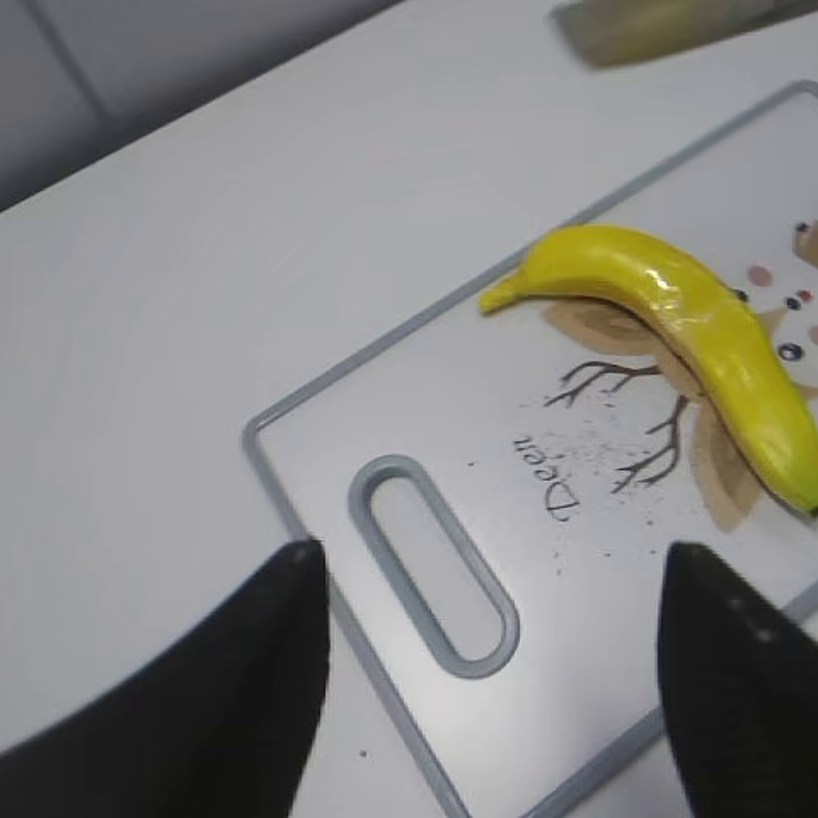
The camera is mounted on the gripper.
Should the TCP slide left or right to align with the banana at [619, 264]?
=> right
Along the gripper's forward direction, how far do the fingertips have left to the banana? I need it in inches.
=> 11.6
